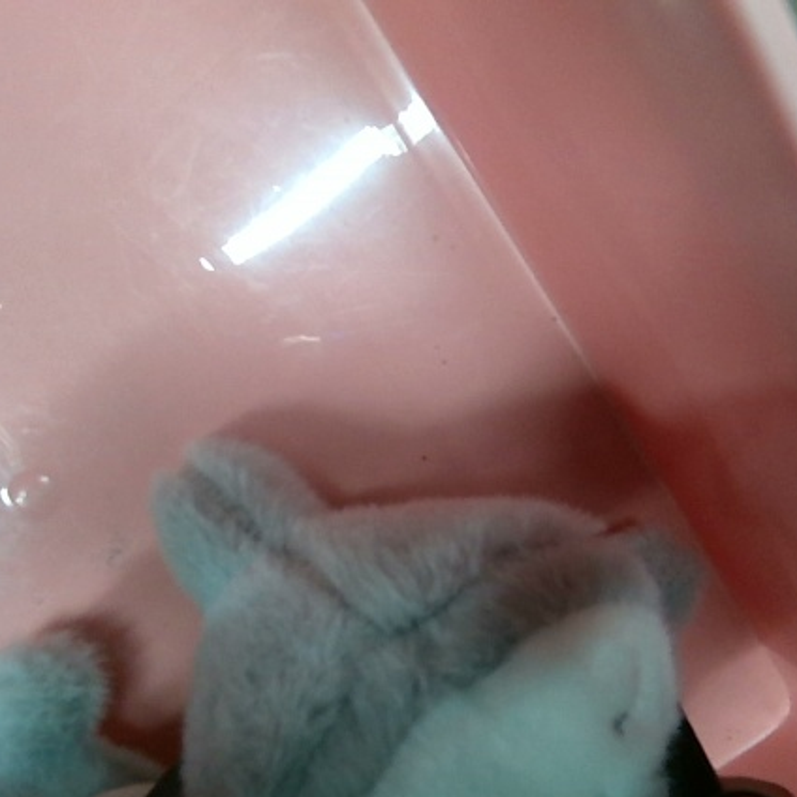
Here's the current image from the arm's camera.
To protect a centred gripper from the pink bin at (x=562, y=249), on which side should a bumper pad go, right or left?
(a) left
(b) right
(b) right
Suppose the planner flips the frame vertically. Which side, left or right, holds the pink bin at (x=562, y=249)?
(a) right
(b) left
(a) right
